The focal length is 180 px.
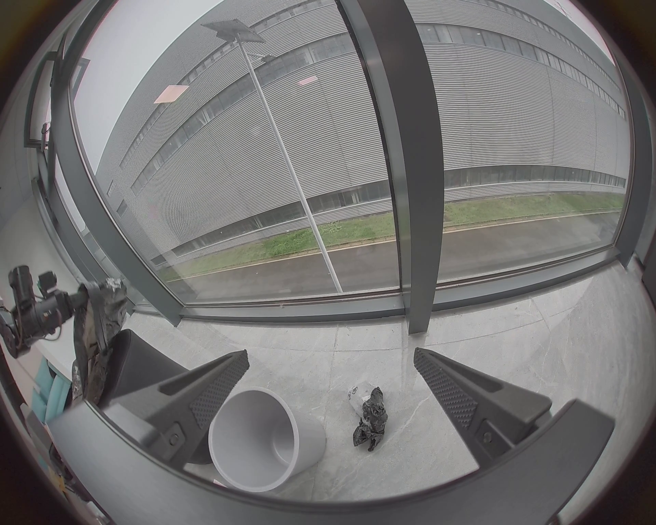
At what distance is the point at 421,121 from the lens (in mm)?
186

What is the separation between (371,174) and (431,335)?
523 millimetres

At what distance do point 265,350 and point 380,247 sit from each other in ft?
1.960

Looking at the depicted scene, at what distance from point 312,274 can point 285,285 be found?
5.68 inches

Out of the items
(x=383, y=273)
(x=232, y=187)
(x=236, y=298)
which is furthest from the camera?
(x=236, y=298)

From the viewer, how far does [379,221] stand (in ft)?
1.568

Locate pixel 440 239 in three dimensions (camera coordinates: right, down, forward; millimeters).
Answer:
(215, -46, 301)

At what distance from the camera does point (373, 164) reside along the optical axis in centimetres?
38.3

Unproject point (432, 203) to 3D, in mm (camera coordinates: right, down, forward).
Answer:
(177, -101, 263)

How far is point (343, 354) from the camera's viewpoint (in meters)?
0.566

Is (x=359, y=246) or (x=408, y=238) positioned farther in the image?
(x=359, y=246)

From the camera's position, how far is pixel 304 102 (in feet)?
1.012

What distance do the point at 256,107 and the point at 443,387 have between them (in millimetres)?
549

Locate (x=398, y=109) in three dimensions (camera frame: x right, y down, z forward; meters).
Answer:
(0.097, -0.210, 0.183)

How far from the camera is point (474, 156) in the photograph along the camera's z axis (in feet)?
1.062

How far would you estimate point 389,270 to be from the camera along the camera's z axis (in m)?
0.587

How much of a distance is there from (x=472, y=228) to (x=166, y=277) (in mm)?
1530

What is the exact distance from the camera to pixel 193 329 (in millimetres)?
885

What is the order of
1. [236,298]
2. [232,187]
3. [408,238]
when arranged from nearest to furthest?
[408,238]
[232,187]
[236,298]

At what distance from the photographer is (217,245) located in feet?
2.051

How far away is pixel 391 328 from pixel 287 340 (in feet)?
1.320

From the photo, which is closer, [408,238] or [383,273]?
[408,238]

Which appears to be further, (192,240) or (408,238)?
(192,240)
